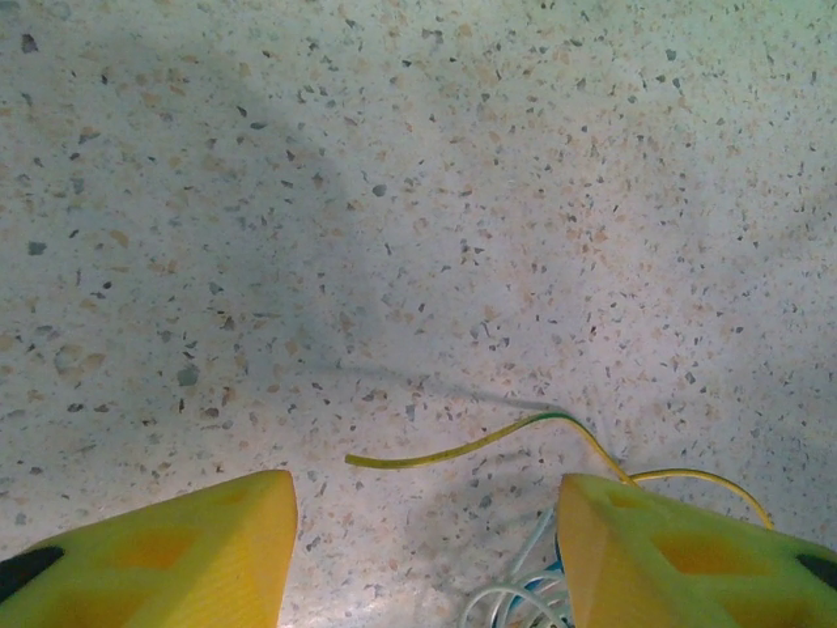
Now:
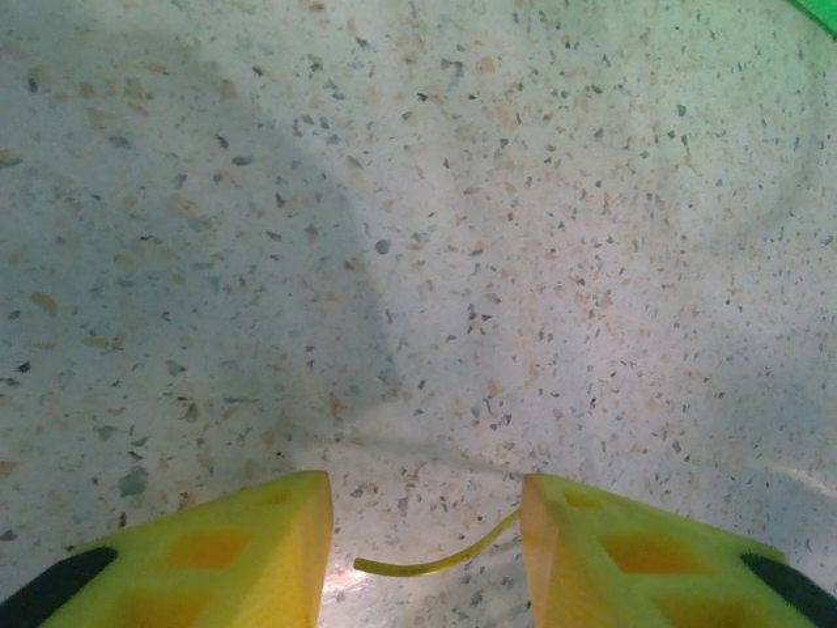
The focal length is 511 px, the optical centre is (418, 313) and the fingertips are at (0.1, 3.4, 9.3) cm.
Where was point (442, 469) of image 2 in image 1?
[445, 382]
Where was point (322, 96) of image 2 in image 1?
[320, 69]
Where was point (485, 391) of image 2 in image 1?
[482, 316]
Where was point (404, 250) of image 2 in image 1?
[398, 193]
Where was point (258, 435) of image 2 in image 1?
[282, 343]
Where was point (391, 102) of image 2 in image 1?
[379, 70]
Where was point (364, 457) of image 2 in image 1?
[373, 367]
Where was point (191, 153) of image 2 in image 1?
[219, 122]
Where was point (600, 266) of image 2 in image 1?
[592, 204]
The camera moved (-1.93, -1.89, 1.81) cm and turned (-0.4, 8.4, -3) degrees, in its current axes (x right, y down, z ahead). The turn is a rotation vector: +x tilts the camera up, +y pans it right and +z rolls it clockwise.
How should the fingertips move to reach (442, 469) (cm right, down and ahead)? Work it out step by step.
In image 1: (445, 382)
Lens distortion: small
Without the rotation = (445, 382) rotated by (0.4, -8.4, 3) degrees = (366, 378)
Shift in y = 378 - 469 = -91 px
Pixels from centre = 378 - 313 = 65 px
Depth = (focal length · move down - pixels from centre · move ahead) / shift = (511 · (-1.89) - 65 · 1.81) / (-91) = (-965.79 - 117.65) / (-91) = -1083.44 / (-91) = 11.9 cm
Right of the camera = (x - centre x) · depth / focal length = (442 - 418) · 11.9 / 511 = 0.6 cm
Down from the camera = (y - centre y) · depth / focal length = (469 - 313) · 11.9 / 511 = 3.6 cm
From the fingertips = (right, down, depth) - fingertips = (0.6, 3.6, 11.9) - (0.1, 3.4, 9.3) = (0.5, 0.2, 2.6) cm
Between the fingers? no
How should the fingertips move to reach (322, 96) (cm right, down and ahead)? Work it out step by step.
In image 1: (320, 69)
Lens distortion: small
Without the rotation = (320, 69) rotated by (0.4, -8.4, 3) degrees = (253, 48)
Shift in x = 253 - 322 = -69 px
Pixels from centre = 253 - 418 = -165 px
Depth = (focal length · move right - pixels from centre · move ahead) / shift = (511 · (-1.93) - (-165) · 1.81) / (-69) = (-986.23 - (-298.65)) / (-69) = -687.58 / (-69) = 10.0 cm
Right of the camera = (x - centre x) · depth / focal length = (322 - 418) · 10.0 / 511 = -1.9 cm
Down from the camera = (y - centre y) · depth / focal length = (96 - 313) · 10.0 / 511 = -4.2 cm
From the fingertips = (right, down, depth) - fingertips = (-1.9, -4.2, 10.0) - (0.1, 3.4, 9.3) = (-2.0, -7.6, 0.7) cm
Between the fingers? no
